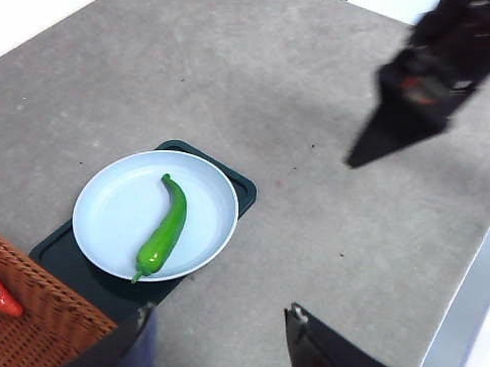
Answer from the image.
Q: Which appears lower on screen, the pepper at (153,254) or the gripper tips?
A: the gripper tips
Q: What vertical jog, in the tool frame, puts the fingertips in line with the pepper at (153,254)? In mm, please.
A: 140 millimeters down
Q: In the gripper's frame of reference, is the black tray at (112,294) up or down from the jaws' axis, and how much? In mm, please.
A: 183 millimeters down
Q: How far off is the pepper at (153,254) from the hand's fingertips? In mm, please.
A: 397 millimeters
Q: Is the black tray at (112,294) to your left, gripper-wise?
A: yes
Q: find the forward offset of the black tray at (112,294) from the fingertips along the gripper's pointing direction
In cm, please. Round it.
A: 35 centimeters
